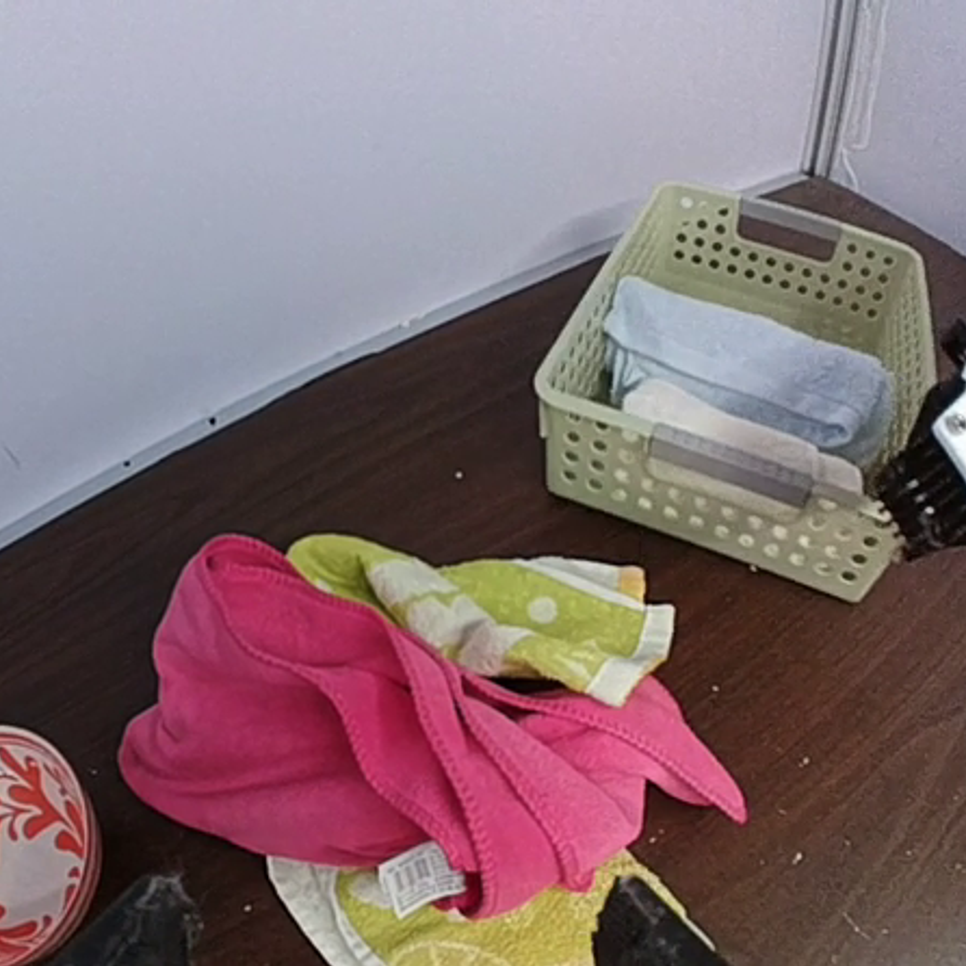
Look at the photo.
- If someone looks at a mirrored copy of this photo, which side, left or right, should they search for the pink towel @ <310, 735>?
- Right.
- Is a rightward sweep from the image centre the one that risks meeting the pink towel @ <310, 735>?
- No.
